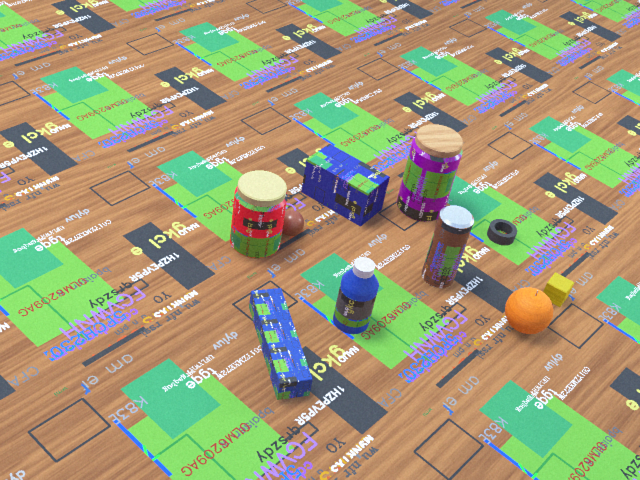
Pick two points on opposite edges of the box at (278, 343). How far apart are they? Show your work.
True size ~ 5.1 cm
Edge pixels: (262, 348), (297, 338)
Apparent size = sqrt((297 - 262)**2 + (348 - 338)**2) = 36 px
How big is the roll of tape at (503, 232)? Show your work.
True size ~ 4.5 cm
Edge pixels: (489, 228), (515, 236)
Apparent size = sqrt((515 - 489)**2 + (236 - 228)**2) = 27 px
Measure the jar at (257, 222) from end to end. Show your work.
True size ~ 13.6 cm
Edge pixels: (253, 257), (263, 171)
Apparent size = sqrt((263 - 253)**2 + (257 - 171)**2) = 87 px
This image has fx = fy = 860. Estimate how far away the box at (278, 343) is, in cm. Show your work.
Distance = focal length * true size / apparent size = 860 * 5.1 / 36 = 121.8 cm
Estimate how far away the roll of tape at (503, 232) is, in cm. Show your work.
Distance = focal length * true size / apparent size = 860 * 4.5 / 27 = 143.3 cm
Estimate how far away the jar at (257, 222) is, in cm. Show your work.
Distance = focal length * true size / apparent size = 860 * 13.6 / 87 = 134.4 cm
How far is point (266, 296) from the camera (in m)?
1.25
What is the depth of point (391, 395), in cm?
119.7
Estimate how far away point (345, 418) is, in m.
1.16
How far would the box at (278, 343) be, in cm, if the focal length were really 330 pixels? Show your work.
Distance = focal length * true size / apparent size = 330 * 5.1 / 36 = 46.7 cm
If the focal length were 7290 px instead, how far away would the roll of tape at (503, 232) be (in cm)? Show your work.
Distance = focal length * true size / apparent size = 7290 * 4.5 / 27 = 1215.0 cm
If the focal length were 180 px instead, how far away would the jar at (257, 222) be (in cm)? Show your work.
Distance = focal length * true size / apparent size = 180 * 13.6 / 87 = 28.1 cm
